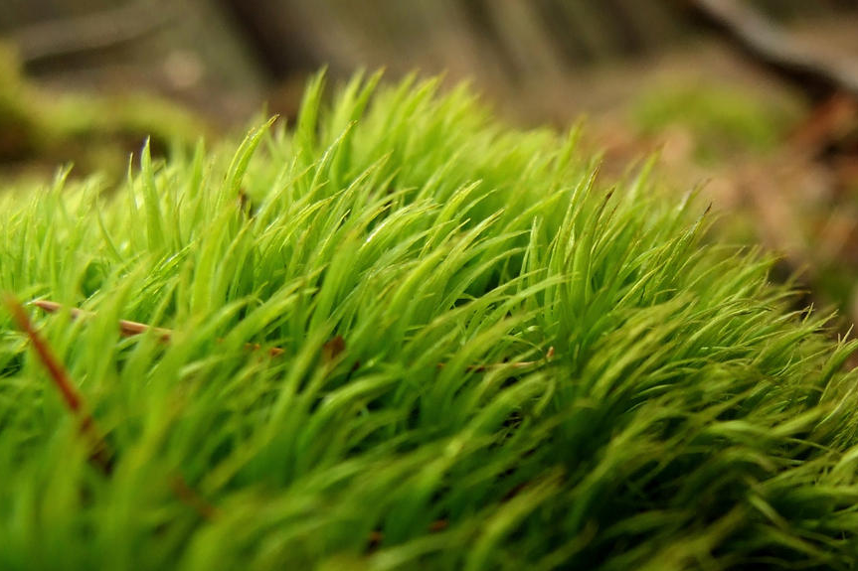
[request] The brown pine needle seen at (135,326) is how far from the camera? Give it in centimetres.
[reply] Around 9.2 centimetres.
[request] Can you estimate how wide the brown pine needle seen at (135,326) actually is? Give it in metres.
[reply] Around 0.001 metres.
